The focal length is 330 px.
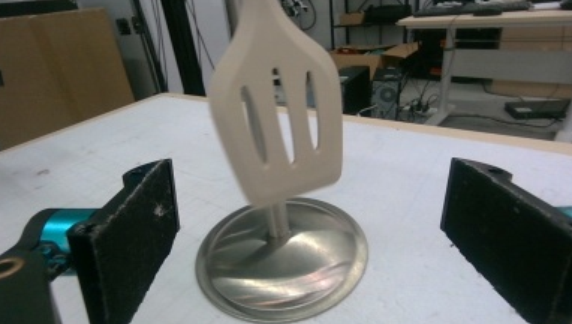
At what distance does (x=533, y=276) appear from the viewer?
2.67 inches

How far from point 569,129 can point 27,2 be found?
2817mm

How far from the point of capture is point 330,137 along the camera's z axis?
0.210m

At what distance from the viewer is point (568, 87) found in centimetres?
192.4

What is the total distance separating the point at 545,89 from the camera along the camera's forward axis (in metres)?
2.047

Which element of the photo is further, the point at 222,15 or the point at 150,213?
the point at 222,15

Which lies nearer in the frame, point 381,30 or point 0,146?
point 0,146

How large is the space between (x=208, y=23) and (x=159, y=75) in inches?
41.08

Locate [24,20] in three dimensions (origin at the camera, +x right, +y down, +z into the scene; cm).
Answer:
(-130.5, -70.7, 157.3)

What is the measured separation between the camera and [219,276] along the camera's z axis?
257 millimetres

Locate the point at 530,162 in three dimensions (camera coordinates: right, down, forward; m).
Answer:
(0.265, 0.001, 0.359)

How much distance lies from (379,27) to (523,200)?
3228 mm

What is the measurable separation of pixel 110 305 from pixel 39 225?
0.024m

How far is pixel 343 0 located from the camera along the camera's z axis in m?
3.296

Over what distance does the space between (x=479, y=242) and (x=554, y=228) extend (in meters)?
0.023

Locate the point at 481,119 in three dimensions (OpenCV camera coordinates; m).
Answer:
(1.144, -0.250, 1.935)

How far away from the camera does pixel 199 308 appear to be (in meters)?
0.238

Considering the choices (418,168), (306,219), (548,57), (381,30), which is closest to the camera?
(306,219)

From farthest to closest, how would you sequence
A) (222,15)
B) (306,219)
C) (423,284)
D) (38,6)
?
1. (222,15)
2. (38,6)
3. (306,219)
4. (423,284)

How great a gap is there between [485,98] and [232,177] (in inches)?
91.08

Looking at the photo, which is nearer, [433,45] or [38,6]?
[38,6]

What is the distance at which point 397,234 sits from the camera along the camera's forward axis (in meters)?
0.285

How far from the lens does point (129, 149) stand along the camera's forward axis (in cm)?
52.6
